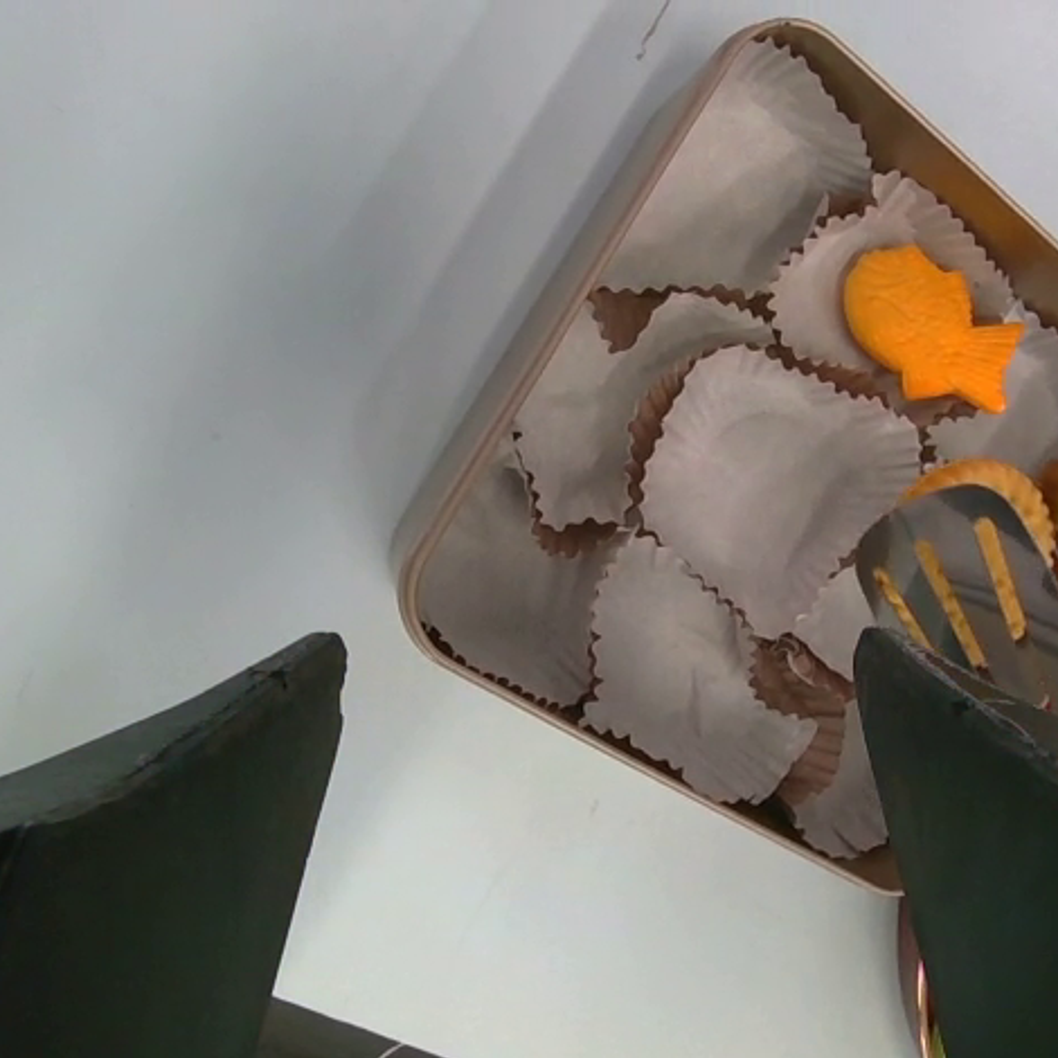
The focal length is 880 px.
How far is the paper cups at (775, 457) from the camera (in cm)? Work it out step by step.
Real span ≈ 7.0 cm
Opposite edges: (689, 565), (830, 389)
Apparent span = sqrt((830 - 689)^2 + (565 - 389)^2) = 226 px
Distance = focal length * real span / apparent span = 880 * 7.0 / 226 = 27.3 cm
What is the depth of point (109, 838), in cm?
8.0
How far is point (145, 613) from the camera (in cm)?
24.3
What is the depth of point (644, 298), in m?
0.243
